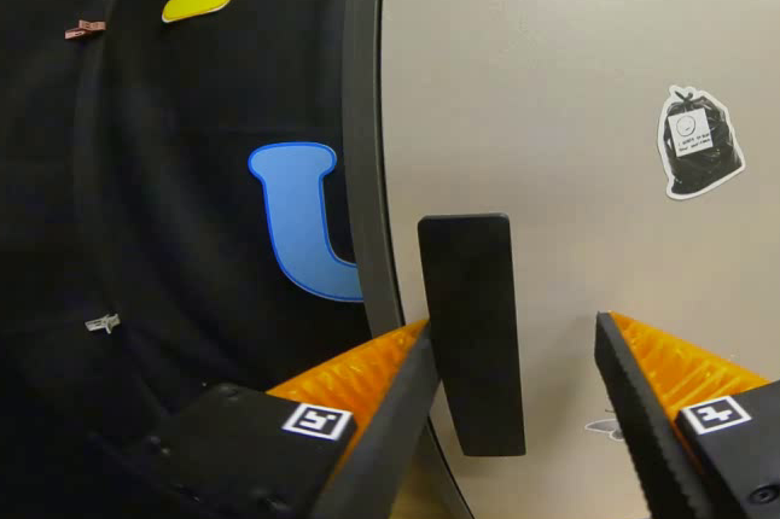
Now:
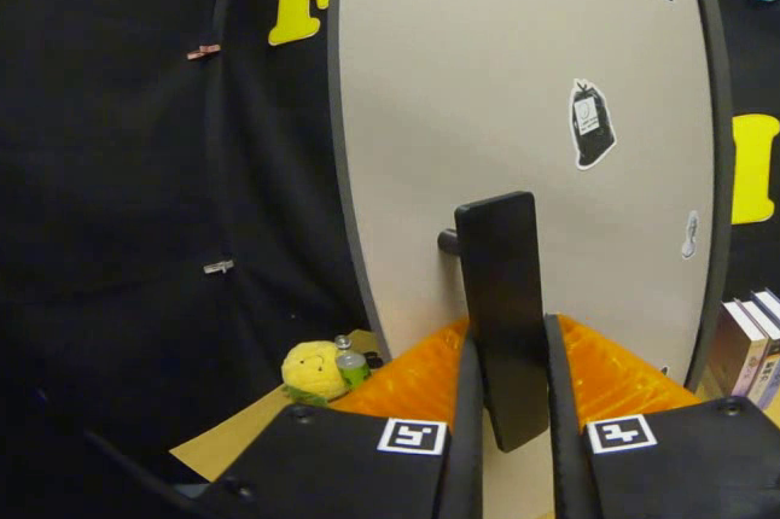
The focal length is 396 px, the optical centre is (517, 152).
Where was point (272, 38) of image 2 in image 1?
[167, 12]
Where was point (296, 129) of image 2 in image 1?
[182, 138]
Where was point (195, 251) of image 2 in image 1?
[71, 300]
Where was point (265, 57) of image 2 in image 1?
[156, 39]
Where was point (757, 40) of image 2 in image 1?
hidden
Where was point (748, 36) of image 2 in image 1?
hidden
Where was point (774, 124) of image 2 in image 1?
hidden
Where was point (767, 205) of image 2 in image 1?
hidden
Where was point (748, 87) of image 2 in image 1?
hidden
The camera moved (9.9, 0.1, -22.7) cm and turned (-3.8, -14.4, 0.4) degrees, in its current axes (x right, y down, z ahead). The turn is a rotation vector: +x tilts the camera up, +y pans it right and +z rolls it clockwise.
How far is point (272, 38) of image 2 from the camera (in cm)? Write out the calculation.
Same point in image 1: (167, 12)
Lens distortion: too large to triangulate
Estimated depth ≈ 84.0 cm
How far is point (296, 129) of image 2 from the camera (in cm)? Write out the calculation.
Same point in image 1: (182, 138)
Lens distortion: too large to triangulate
Estimated depth ≈ 85.1 cm
